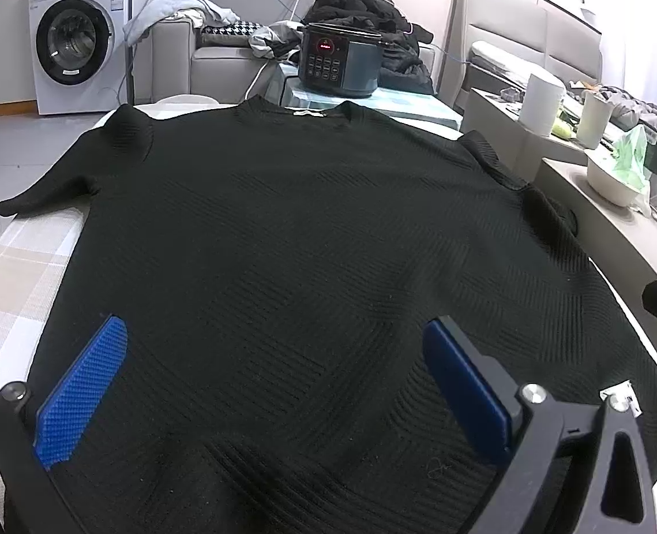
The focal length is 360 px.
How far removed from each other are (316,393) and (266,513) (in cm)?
9.0

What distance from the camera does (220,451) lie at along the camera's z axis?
0.186 meters

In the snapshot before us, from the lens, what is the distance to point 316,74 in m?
1.121

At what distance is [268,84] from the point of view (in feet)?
5.236

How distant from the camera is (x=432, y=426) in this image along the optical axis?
0.735 ft

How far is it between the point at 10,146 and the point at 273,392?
7.324 feet

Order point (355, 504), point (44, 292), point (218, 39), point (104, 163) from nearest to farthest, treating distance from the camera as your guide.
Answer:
point (355, 504) → point (44, 292) → point (104, 163) → point (218, 39)

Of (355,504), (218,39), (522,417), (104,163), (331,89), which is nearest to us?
(522,417)

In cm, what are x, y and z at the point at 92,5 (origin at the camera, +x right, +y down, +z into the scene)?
(-131.8, -147.1, 130.1)

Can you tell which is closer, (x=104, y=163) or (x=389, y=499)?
(x=389, y=499)

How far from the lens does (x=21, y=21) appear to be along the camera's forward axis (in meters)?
1.248

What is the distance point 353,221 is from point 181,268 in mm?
190

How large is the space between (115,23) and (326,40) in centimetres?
145.9

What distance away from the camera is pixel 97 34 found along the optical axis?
56.51 inches

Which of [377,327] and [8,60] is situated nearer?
[377,327]

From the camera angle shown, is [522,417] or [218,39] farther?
[218,39]

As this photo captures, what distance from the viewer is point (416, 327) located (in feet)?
0.960

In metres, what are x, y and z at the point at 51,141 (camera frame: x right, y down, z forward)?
(-1.534, -0.661, 1.469)

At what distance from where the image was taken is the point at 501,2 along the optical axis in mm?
2303

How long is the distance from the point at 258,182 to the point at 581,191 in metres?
0.505

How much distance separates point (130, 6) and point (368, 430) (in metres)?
2.372

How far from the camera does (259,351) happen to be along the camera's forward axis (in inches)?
9.88

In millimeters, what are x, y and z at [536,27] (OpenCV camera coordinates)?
(2156, -2151, 2465)
